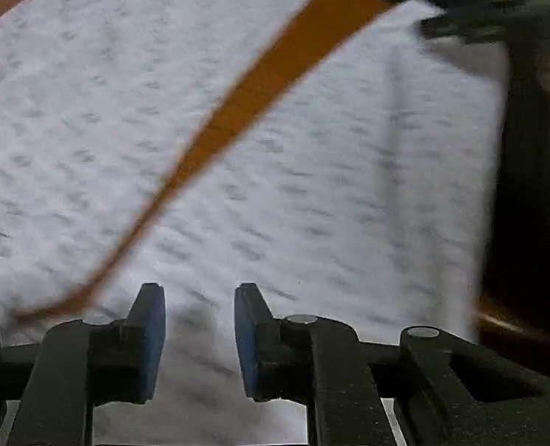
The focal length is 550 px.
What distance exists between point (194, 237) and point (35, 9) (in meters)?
0.247

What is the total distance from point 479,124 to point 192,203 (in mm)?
207

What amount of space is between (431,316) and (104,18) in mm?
301

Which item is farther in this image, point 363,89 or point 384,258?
point 363,89

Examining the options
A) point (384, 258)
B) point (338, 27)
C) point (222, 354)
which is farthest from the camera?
point (338, 27)

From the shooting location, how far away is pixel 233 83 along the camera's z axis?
1.122 ft

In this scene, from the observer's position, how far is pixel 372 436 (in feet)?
0.222

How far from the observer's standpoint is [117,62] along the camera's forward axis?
0.331m

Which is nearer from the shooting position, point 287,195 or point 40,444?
point 40,444

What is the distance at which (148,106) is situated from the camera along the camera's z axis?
0.304 m

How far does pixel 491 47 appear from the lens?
45.5 centimetres

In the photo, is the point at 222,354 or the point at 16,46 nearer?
the point at 222,354

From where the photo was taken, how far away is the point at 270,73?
0.360 meters

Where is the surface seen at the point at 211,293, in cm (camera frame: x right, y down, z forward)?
(-2.4, 2.8, 21.5)

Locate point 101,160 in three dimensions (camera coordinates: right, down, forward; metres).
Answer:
(-0.085, -0.030, 0.262)

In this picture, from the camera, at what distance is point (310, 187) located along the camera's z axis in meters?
0.276

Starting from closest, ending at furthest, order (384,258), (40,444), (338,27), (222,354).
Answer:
(40,444)
(222,354)
(384,258)
(338,27)

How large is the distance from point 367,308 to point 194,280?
7.1 cm

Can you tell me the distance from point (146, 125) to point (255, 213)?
85 millimetres

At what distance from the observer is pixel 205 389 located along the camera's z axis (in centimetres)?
18.2

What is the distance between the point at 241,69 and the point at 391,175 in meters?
0.131

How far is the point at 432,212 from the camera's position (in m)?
0.273

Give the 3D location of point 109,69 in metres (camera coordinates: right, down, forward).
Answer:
(-0.101, -0.094, 0.323)
